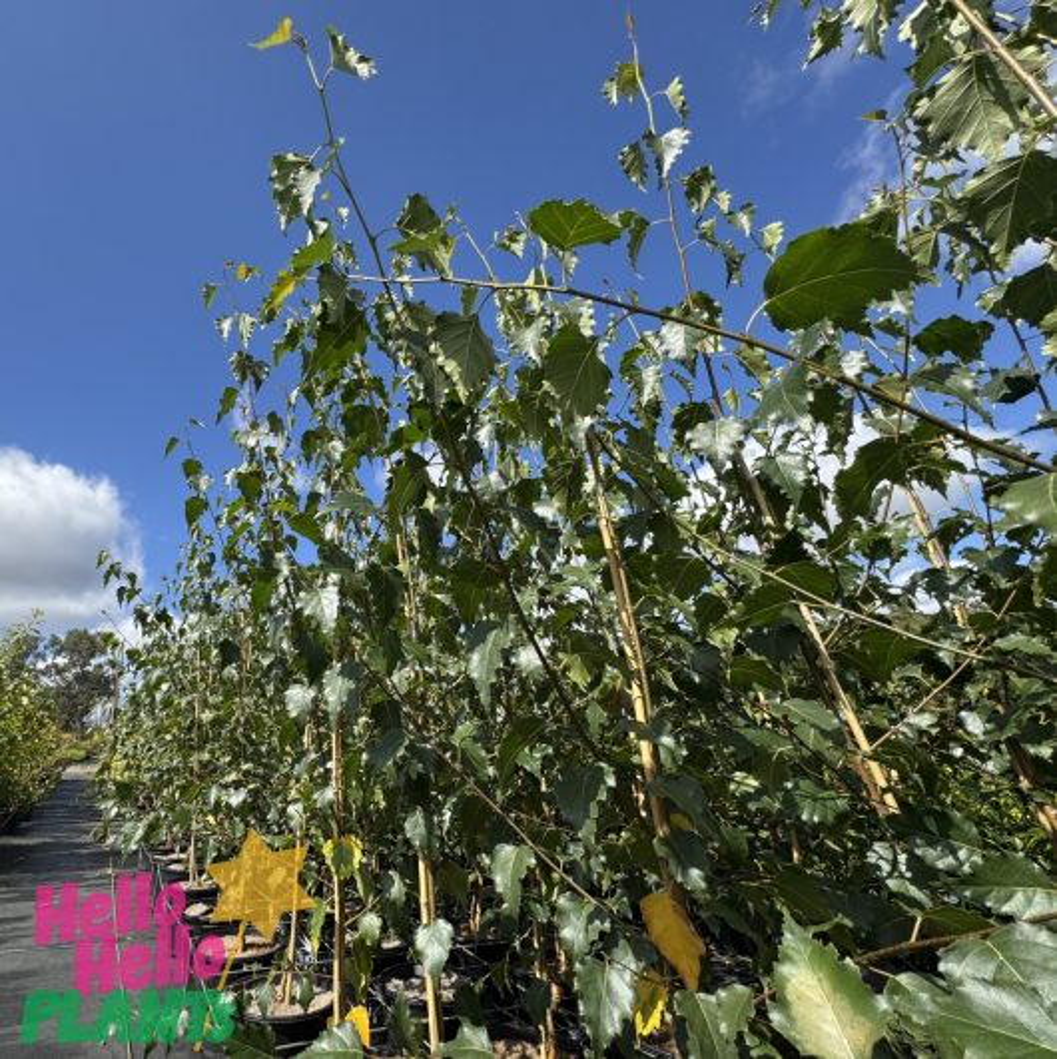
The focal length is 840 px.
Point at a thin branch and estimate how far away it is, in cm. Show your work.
Pixel: (742, 340)
Opposite edges: (353, 274), (1054, 465)
Size in the image = sqrt((1054 - 353)**2 + (465 - 274)**2) = 727 px
Actual size ~ 74.4 cm
Depth = focal length * actual size / size in the image = 840 * 74.4 / 727 = 86.0 cm
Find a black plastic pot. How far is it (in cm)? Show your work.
Pixel: (290, 1024)
Opposite edges: (240, 1012), (326, 1028)
Size in the image = sqrt((326 - 240)**2 + (1028 - 1012)**2) = 87 px
Actual size ~ 29.5 cm
Depth = focal length * actual size / size in the image = 840 * 29.5 / 87 = 284.8 cm
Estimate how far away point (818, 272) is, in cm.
88.5
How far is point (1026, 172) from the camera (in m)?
0.89
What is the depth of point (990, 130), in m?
0.94
